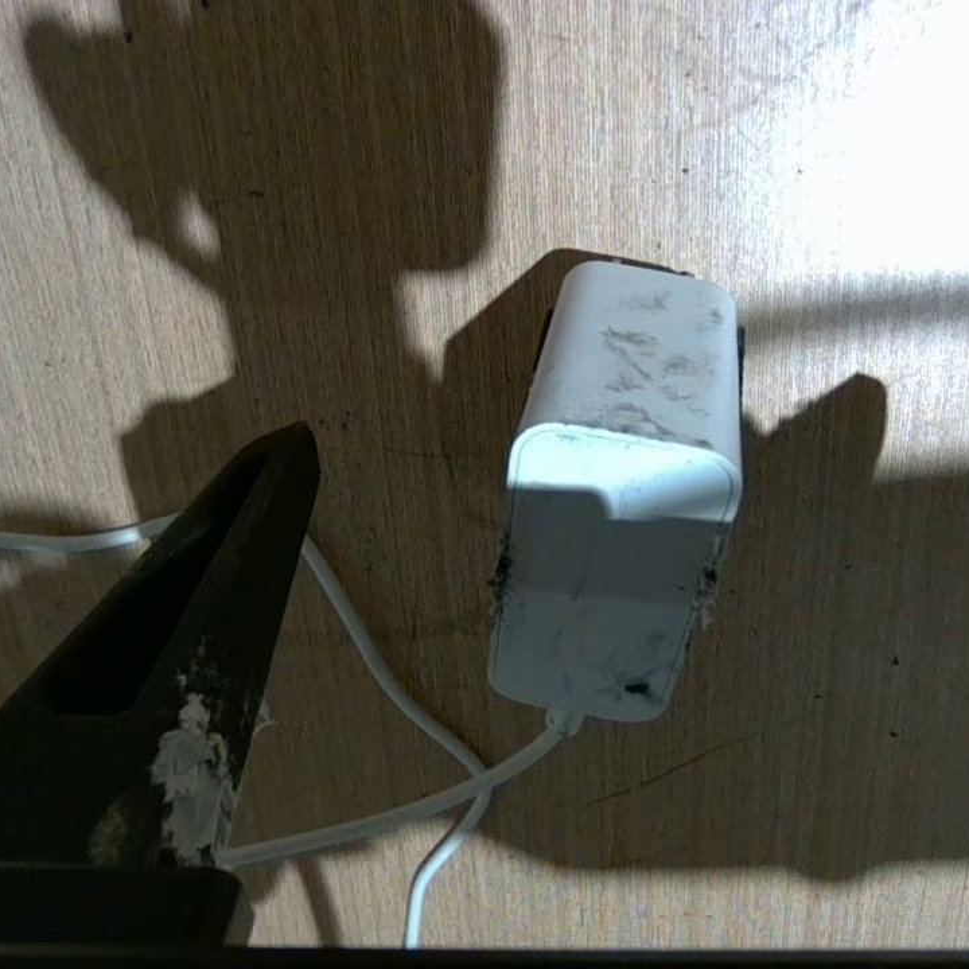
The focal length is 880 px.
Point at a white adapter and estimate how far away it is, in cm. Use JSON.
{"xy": [626, 452], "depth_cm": 10.1}
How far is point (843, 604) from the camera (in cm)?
17.4
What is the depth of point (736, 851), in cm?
20.1
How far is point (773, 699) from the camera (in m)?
0.185
